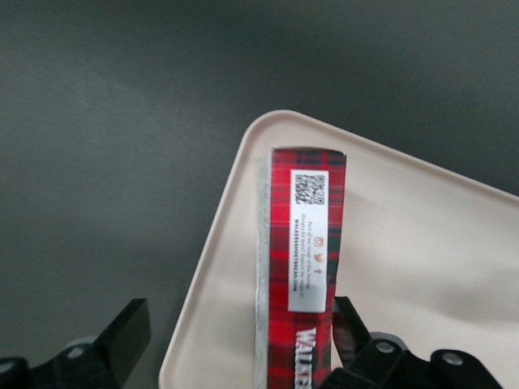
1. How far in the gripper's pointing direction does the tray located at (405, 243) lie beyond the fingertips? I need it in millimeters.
104 millimeters
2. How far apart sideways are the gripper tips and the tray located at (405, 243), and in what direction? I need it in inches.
right by 5.3 inches
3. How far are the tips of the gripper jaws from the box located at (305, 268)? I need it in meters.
0.044 meters
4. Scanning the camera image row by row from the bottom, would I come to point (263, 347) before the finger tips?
yes
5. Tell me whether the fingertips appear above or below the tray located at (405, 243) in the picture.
below
